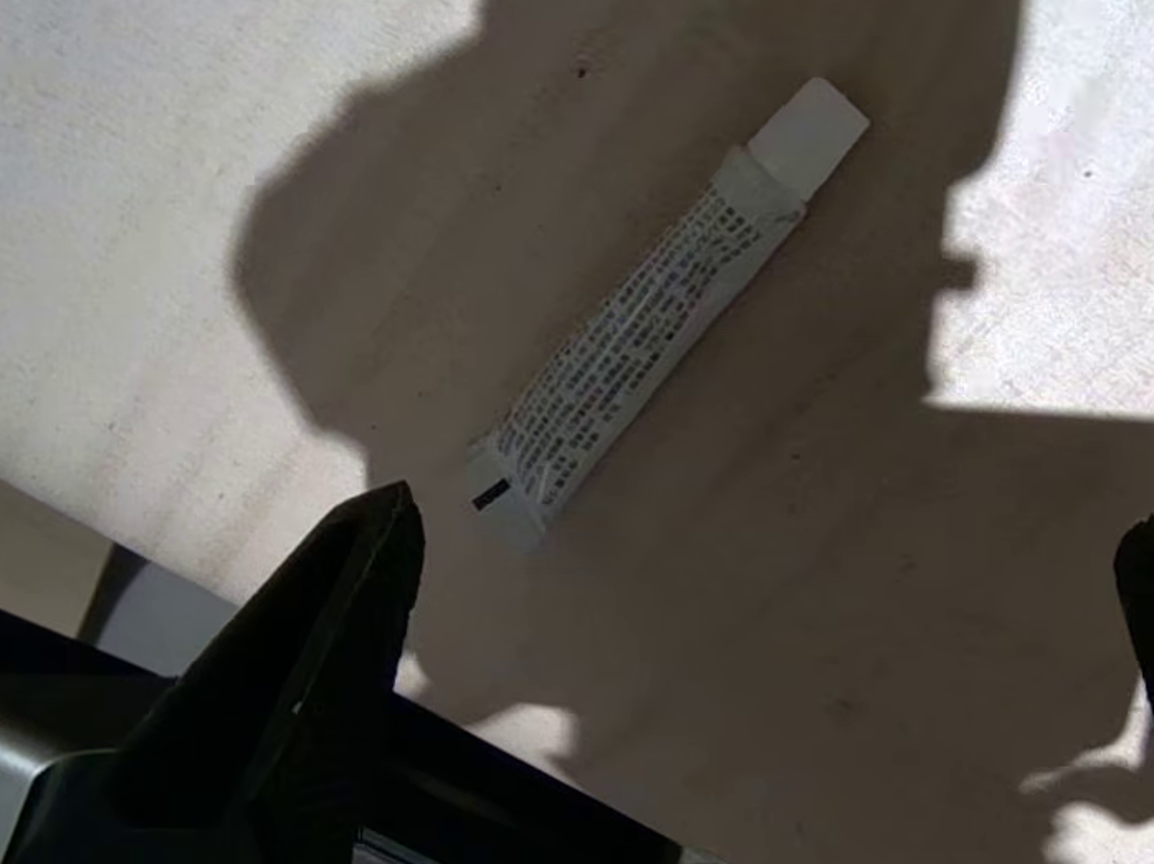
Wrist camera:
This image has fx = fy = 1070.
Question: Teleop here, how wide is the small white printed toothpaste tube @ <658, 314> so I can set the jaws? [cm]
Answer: 1.2cm

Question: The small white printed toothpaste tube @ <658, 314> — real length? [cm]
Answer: 7.5cm

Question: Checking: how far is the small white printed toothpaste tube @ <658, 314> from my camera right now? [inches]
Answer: 5.4in

